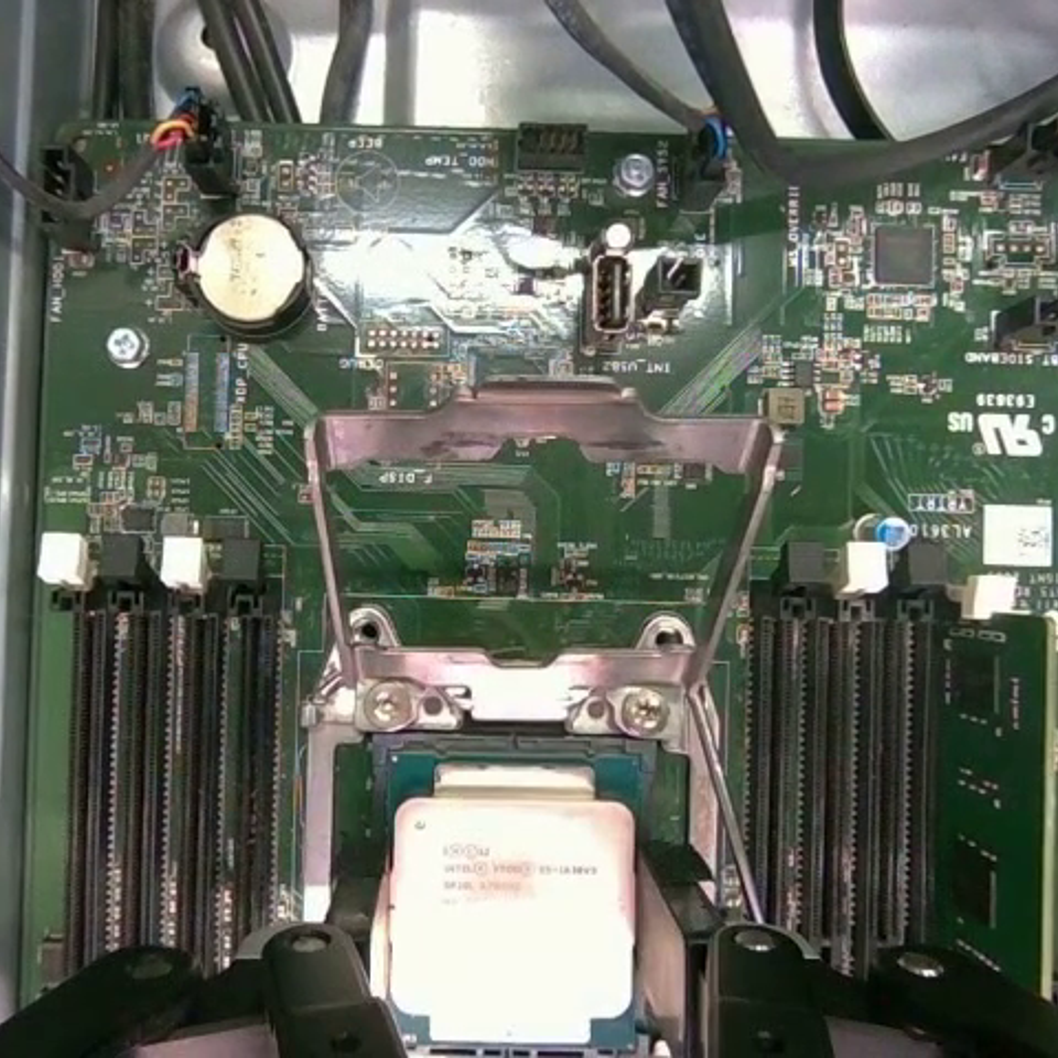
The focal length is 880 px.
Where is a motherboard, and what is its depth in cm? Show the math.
Location: (940, 644)
Opposite edges: (596, 876), (633, 134)
Apparent size = sqrt((633 - 596)^2 + (876 - 134)^2) = 743 px
True size: about 13.7 cm
Distance = focal length * true size / apparent size = 880 * 13.7 / 743 = 16.2 cm
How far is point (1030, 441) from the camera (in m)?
0.165
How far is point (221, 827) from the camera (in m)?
0.161
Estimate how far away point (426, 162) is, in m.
0.166
